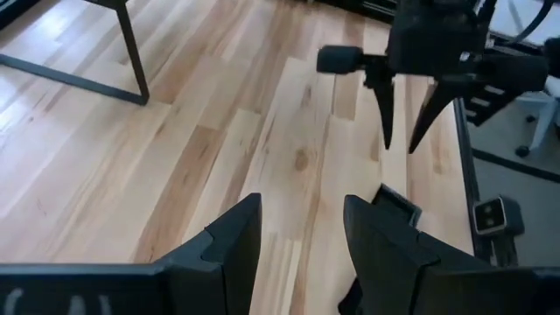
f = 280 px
The distance from the camera to the spot at (397, 119) is 47.1 centimeters.
Of the two, the spot at (423, 300) and the spot at (283, 72), the farther is the spot at (283, 72).
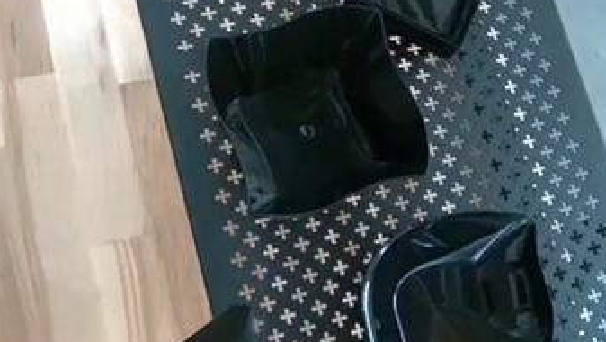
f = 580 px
The distance from the camera to the spot at (554, 155) is 31.9 centimeters.
Of the two, the spot at (92, 110) and the spot at (488, 292), the farther is the spot at (92, 110).
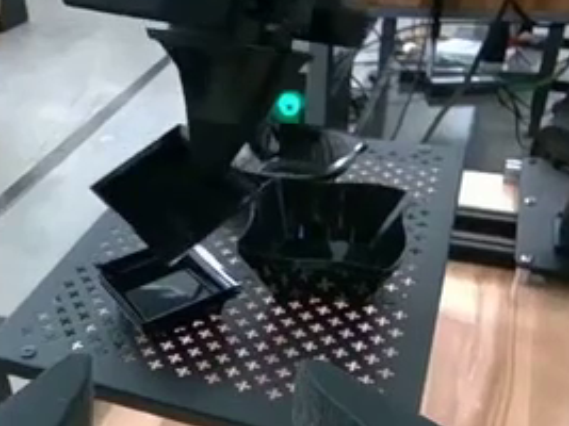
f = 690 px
The distance from the camera to the spot at (71, 182) is 263.0 centimeters.
Of the two, the spot at (128, 205) and the spot at (542, 260), the farther is the spot at (542, 260).
